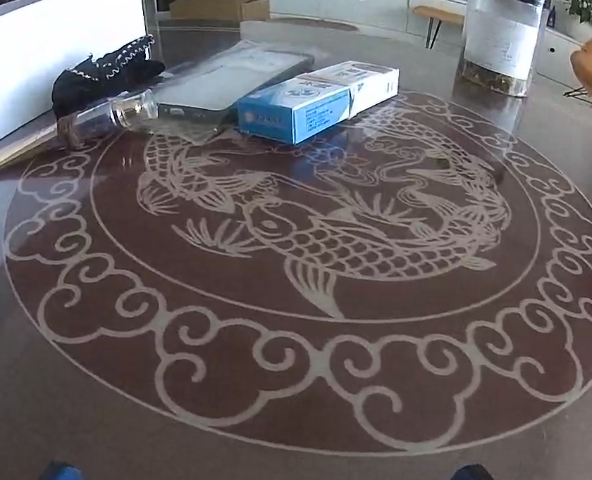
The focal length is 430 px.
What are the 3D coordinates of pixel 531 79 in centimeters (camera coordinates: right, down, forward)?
(24.6, -18.4, 39.1)

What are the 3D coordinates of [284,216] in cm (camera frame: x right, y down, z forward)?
(-0.5, -1.1, 20.4)

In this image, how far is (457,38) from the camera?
237.5 centimetres

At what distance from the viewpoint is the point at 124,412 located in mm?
122

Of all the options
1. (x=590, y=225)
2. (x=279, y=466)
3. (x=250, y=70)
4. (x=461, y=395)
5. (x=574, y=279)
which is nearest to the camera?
(x=279, y=466)

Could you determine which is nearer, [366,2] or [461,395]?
[461,395]

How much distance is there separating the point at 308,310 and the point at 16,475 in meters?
0.119

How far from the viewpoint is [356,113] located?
0.956 ft

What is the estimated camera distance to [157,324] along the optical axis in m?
0.151

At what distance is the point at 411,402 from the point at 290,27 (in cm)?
54.5

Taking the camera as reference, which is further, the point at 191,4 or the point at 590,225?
the point at 191,4

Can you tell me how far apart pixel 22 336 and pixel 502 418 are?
0.182m

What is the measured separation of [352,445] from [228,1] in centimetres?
305.8

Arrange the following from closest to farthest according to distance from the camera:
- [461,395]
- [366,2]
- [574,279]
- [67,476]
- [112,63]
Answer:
1. [67,476]
2. [461,395]
3. [574,279]
4. [112,63]
5. [366,2]

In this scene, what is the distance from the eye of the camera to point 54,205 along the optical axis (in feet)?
0.699

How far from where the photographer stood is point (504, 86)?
0.393 m

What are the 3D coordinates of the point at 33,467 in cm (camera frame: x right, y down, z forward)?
(-8.3, 6.8, 10.4)

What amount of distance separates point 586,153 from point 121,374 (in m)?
0.386

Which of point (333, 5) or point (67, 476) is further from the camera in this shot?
point (333, 5)

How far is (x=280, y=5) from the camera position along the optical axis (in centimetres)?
286.1

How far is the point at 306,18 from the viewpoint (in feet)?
9.269

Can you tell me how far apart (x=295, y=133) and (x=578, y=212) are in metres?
0.182

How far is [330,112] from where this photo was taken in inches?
10.47
